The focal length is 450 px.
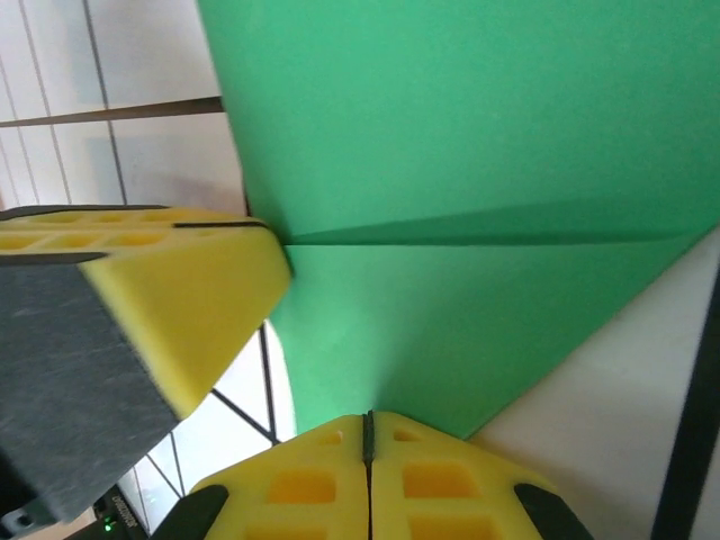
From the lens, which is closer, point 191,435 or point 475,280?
point 475,280

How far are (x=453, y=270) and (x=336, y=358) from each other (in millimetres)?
41

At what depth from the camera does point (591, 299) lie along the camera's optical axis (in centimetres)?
5.9

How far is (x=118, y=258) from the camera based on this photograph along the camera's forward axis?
0.248 ft

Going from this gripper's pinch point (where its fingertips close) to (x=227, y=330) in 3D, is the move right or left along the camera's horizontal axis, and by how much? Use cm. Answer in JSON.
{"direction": "left", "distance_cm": 2.9}

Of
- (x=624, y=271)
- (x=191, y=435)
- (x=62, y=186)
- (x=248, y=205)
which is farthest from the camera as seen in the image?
(x=62, y=186)

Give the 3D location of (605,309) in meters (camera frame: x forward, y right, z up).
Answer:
(0.058, 0.033, -0.005)

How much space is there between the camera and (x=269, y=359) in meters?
0.130

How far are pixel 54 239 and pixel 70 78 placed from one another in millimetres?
154

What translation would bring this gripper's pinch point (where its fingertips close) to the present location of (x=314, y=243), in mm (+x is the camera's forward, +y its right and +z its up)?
(7, -12, 41)

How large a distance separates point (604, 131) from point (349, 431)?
0.062 meters

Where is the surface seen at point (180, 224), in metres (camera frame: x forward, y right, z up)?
(0.101, -0.041, 0.012)

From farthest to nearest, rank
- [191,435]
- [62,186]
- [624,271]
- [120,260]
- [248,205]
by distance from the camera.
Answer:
[62,186] > [191,435] > [248,205] > [120,260] > [624,271]

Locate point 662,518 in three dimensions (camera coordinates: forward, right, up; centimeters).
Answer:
(6.0, 4.1, -3.3)

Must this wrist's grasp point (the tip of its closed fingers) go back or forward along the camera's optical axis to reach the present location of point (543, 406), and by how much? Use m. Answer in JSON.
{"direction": "back", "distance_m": 0.024}

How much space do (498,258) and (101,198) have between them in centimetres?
20.6

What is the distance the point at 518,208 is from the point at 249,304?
2.33 inches

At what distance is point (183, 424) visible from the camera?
0.677 feet

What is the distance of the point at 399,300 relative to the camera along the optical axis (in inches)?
3.32

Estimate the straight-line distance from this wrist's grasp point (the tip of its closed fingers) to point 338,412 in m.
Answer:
0.016

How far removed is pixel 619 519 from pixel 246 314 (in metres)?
0.075

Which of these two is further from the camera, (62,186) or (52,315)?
(62,186)

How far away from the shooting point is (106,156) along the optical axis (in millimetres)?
190

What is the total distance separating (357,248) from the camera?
0.294 ft

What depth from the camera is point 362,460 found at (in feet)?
0.231

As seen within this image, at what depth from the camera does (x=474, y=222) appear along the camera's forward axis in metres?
0.069
